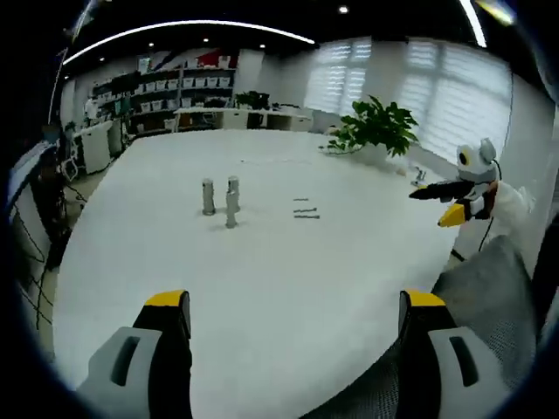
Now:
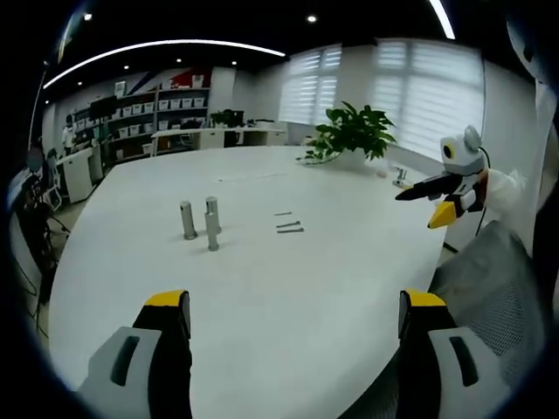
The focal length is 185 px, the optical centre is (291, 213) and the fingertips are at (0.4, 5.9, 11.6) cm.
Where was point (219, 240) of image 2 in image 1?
[237, 218]
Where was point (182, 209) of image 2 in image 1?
[203, 186]
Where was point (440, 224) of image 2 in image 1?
[450, 224]
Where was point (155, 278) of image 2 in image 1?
[172, 254]
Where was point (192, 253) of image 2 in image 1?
[210, 229]
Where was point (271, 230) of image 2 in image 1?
[288, 214]
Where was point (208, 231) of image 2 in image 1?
[228, 210]
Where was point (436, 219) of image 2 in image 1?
[446, 218]
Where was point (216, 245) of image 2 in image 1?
[234, 223]
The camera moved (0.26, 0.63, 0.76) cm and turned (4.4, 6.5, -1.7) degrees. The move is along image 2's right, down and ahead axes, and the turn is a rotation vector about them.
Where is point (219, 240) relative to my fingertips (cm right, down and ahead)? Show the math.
Same point in image 1: (237, 218)
Lens distortion: small
Without the rotation = (237, 218) rotated by (-4.4, -6.5, 1.7) degrees = (213, 231)
Disparity in y = 231 - 240 = -9 px, too small to triangulate
Depth by eye ≈ 29.8 cm
Right of the camera ≈ -12.3 cm
Down from the camera ≈ 4.6 cm
Offset = (right, down, depth) - fingertips = (-12.3, 4.6, 29.8) - (0.4, 5.9, 11.6) = (-12.7, -1.3, 18.2) cm
Is that point where the fingertips would close? no
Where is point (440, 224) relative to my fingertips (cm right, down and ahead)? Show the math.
Same point in image 1: (450, 224)
Lens distortion: too large to triangulate
Depth by eye ≈ 17.7 cm
Right of the camera ≈ 18.8 cm
Down from the camera ≈ 1.5 cm
Offset = (right, down, depth) - fingertips = (18.8, 1.5, 17.7) - (0.4, 5.9, 11.6) = (18.4, -4.4, 6.1) cm
Is that point where the fingertips would close? no
